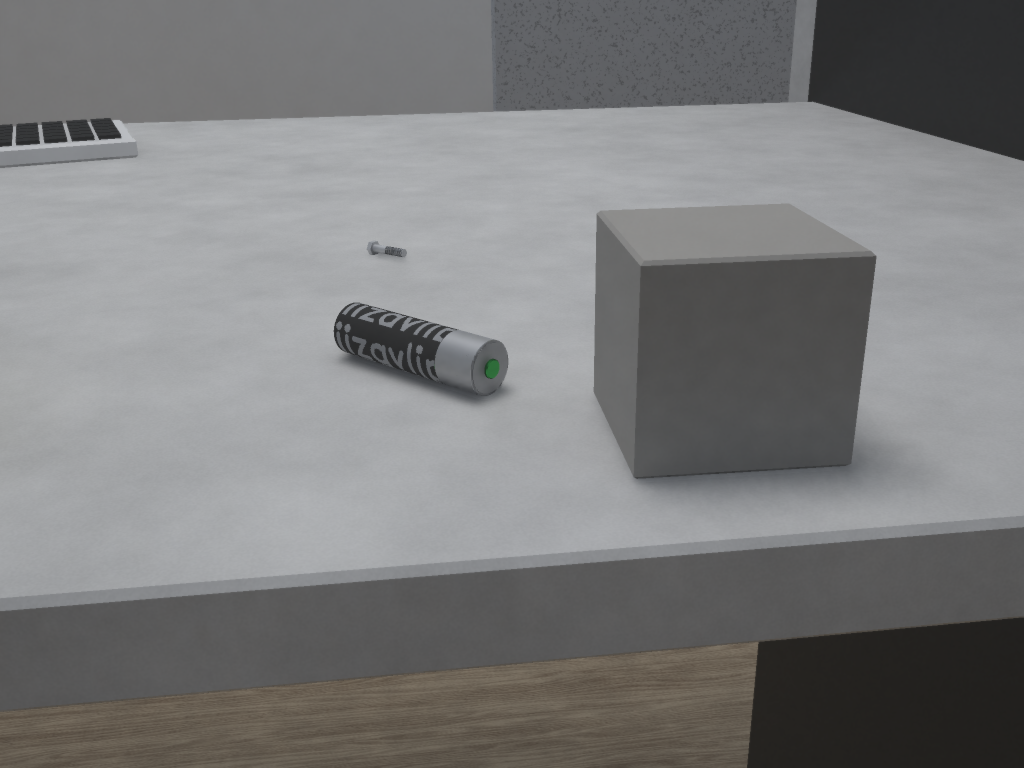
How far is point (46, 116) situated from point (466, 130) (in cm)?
309.1

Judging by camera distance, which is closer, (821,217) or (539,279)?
(539,279)

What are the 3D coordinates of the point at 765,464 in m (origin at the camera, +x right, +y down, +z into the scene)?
(0.067, 0.021, 0.268)

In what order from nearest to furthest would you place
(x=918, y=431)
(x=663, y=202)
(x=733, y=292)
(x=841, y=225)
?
1. (x=733, y=292)
2. (x=918, y=431)
3. (x=841, y=225)
4. (x=663, y=202)

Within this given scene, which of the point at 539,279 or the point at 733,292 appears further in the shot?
the point at 539,279

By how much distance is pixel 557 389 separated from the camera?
0.326 metres

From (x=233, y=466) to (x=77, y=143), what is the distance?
56.9 cm

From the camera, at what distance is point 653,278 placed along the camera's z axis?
246 mm

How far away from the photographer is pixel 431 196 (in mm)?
616

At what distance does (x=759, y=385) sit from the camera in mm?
260

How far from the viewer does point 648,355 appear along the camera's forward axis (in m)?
0.253

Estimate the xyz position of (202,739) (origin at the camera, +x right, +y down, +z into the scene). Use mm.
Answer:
(-472, 542, 1542)

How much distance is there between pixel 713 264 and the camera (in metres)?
0.246

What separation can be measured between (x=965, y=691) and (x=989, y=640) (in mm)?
64

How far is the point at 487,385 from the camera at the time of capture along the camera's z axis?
320 mm

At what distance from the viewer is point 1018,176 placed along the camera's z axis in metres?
0.646

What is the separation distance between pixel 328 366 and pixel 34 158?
511 millimetres

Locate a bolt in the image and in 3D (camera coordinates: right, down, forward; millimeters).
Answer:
[387,250], at (-59, -63, 481)
